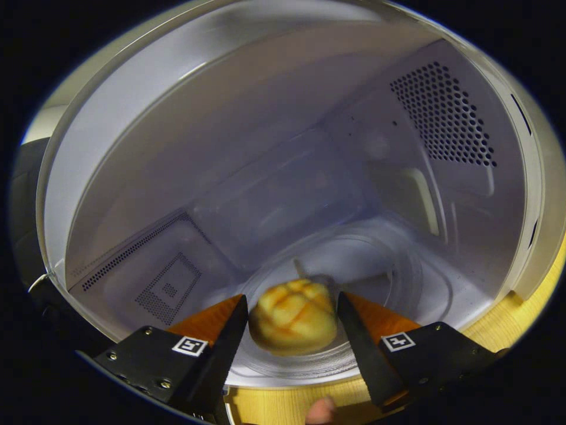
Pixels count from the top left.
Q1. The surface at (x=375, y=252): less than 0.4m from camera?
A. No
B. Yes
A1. B. Yes

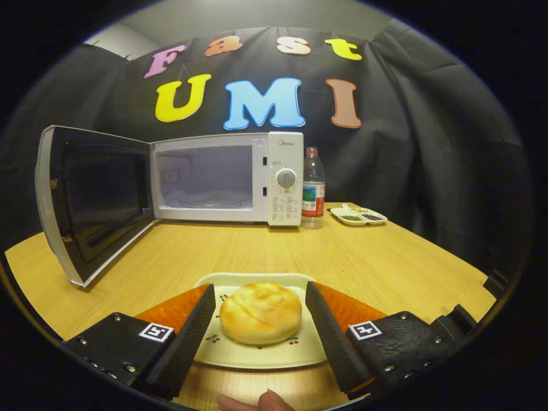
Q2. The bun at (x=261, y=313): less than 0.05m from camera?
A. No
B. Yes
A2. A. No

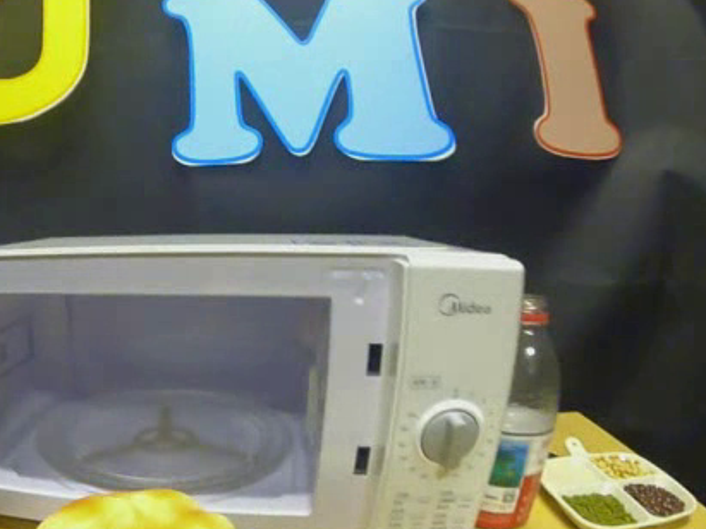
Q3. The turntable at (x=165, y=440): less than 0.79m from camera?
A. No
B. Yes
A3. B. Yes

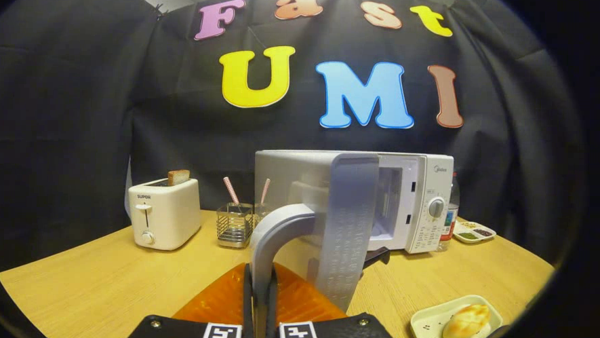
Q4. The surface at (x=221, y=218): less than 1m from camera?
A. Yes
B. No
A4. A. Yes

